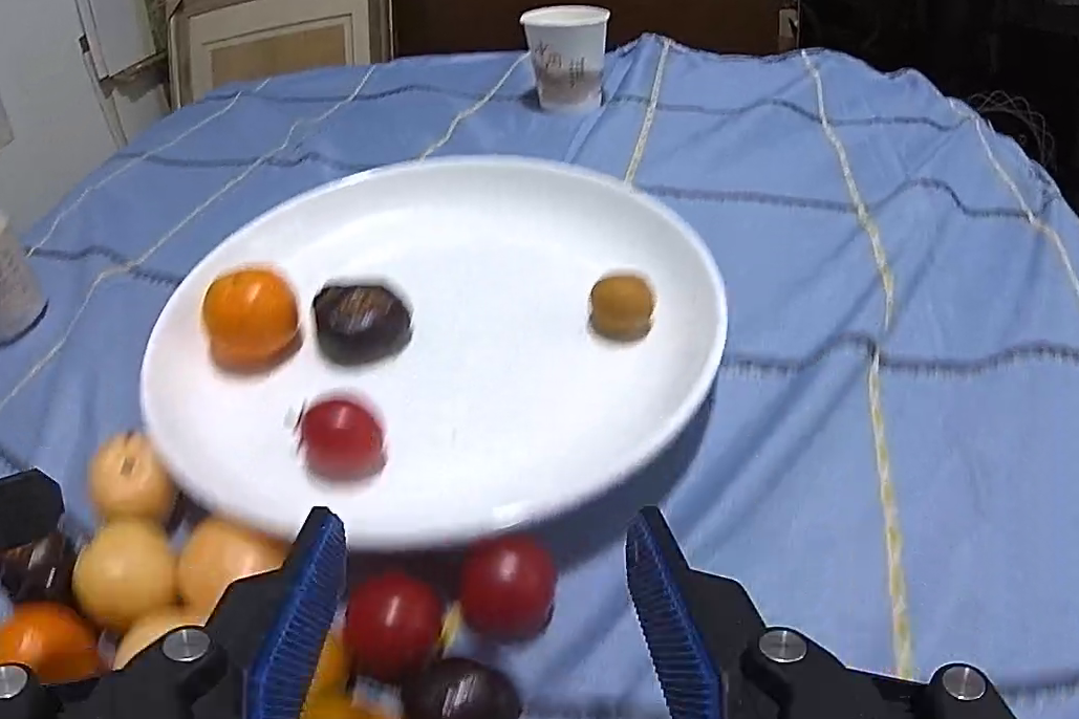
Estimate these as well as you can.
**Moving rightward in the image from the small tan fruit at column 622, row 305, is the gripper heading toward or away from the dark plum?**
away from

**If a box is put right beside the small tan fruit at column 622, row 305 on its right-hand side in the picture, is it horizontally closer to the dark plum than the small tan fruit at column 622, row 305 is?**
no

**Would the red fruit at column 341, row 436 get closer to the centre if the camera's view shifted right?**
no

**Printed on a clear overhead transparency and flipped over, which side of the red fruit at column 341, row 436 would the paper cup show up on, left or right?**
left

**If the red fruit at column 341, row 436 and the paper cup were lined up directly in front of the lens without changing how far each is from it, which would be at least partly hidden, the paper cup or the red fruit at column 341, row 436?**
the paper cup

